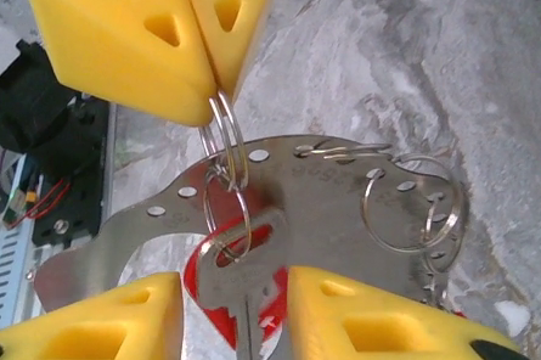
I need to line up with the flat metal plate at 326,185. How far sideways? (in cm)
2.2 centimeters to the right

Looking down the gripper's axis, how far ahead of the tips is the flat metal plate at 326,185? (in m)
0.028 meters

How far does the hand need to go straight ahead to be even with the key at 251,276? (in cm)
1.9 centimeters

